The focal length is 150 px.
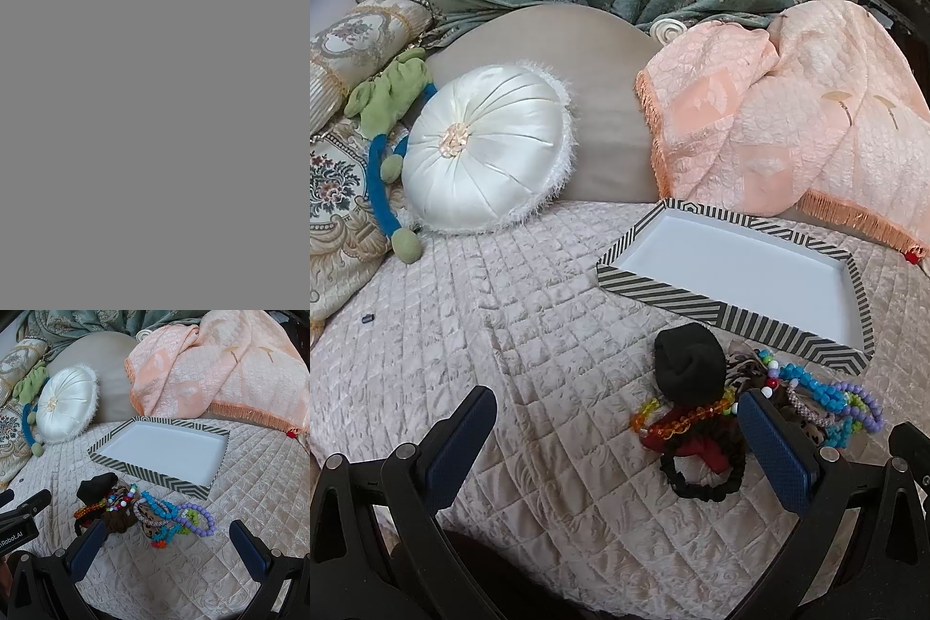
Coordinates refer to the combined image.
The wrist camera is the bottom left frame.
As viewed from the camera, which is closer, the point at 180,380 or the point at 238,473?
the point at 238,473

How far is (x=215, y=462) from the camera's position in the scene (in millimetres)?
318

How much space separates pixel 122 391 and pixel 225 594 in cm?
71.4

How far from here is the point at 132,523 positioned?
0.22 m

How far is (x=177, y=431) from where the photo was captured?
44.2cm

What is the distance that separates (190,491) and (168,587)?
163 mm

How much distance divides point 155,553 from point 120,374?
64.9 cm

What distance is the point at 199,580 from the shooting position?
143 millimetres

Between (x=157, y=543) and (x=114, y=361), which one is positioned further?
(x=114, y=361)

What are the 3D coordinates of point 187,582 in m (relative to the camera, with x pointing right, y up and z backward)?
(0.040, -0.155, -0.145)

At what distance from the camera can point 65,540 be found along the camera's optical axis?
21.5cm

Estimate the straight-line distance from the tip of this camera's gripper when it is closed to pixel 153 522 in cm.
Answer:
8.3

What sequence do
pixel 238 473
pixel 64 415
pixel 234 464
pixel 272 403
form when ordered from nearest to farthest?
pixel 238 473 → pixel 234 464 → pixel 272 403 → pixel 64 415

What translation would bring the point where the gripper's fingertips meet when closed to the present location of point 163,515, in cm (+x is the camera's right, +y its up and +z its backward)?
(0.2, -2.6, -8.3)

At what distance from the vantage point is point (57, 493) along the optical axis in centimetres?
31.7

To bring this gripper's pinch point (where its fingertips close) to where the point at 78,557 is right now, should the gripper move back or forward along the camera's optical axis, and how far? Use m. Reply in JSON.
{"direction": "back", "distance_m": 0.065}

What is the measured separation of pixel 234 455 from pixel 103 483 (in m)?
0.31

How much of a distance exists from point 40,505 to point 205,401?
525mm

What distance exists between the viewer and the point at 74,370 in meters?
0.48

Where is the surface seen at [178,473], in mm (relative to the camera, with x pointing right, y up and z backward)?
(49, -18, -307)

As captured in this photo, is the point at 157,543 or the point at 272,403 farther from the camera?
the point at 272,403

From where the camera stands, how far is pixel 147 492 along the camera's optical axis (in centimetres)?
23.9

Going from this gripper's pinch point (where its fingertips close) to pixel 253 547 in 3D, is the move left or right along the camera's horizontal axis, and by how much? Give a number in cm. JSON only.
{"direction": "right", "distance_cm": 4.6}

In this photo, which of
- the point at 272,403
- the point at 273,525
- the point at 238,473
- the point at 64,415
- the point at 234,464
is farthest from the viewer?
the point at 64,415

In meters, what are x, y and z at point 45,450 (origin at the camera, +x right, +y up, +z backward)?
(-0.513, 0.080, -0.549)

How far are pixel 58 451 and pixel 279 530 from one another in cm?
70.8

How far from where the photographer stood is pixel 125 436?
1.563 ft
